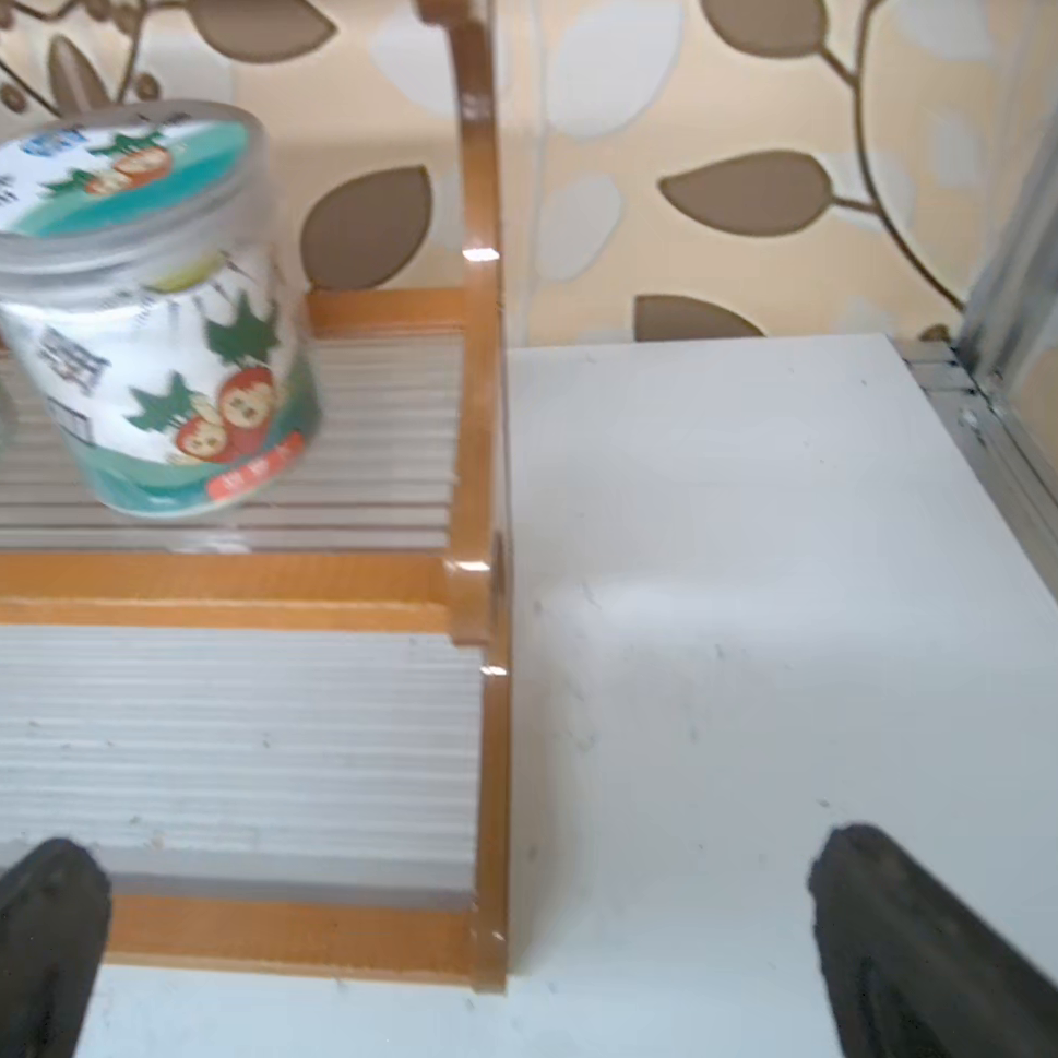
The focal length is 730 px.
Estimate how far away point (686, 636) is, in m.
0.358
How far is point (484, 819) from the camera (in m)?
0.267
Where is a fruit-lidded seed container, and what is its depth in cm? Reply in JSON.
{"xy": [110, 225], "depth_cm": 16.8}
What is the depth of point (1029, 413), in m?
0.483
